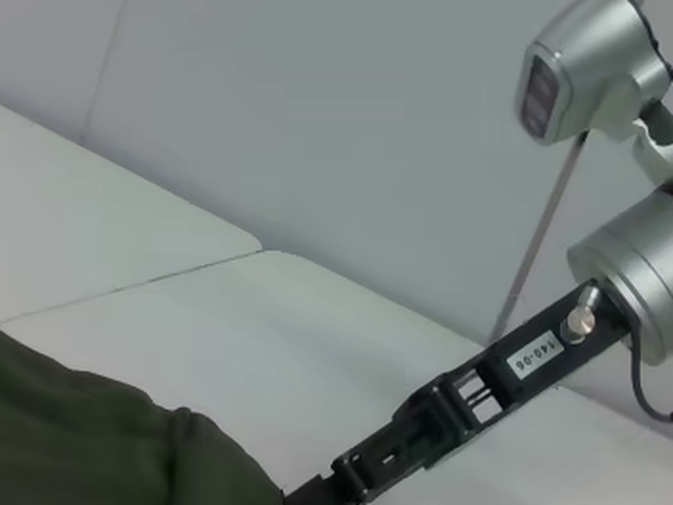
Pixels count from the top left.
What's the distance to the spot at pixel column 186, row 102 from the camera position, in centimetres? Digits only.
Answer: 87.3
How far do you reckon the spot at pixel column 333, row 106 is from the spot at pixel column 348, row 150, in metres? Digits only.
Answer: 0.033
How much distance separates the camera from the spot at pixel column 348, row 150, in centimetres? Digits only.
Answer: 83.0
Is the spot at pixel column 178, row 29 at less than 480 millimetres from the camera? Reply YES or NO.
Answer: NO
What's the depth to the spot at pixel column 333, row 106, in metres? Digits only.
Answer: 0.828
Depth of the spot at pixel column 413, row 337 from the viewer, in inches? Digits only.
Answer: 30.6
